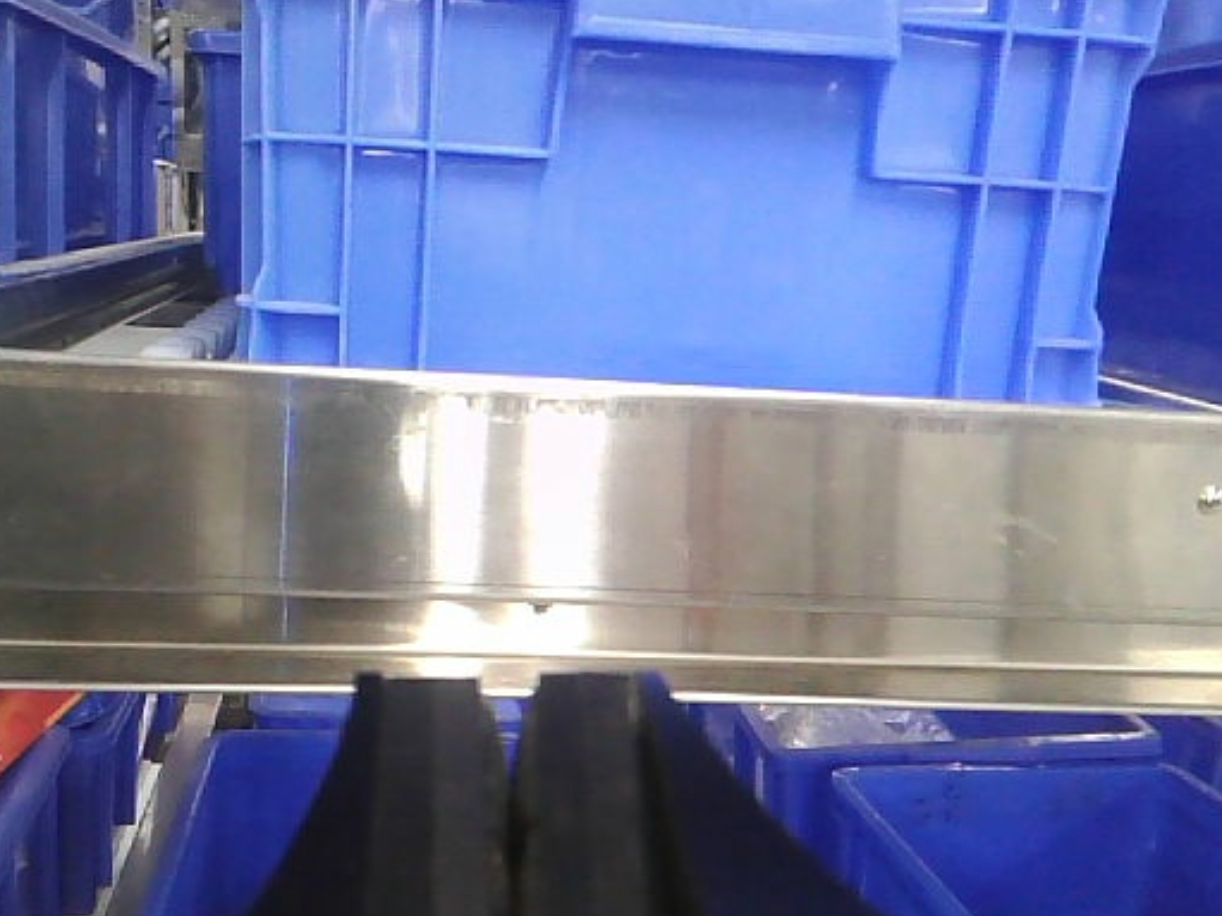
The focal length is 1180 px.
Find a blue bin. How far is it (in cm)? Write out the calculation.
Position in the image: (694, 163)
Opposite edges: (241, 118), (1118, 163)
Size in pixels = sqrt((1118 - 241)^2 + (163 - 118)^2) = 878 px
Physical size: about 30.0 cm
Distance = focal length * physical size / size in pixels = 1180 * 30.0 / 878 = 40.3 cm
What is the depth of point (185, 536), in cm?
34.0
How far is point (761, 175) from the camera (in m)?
0.399
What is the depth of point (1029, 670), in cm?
38.1
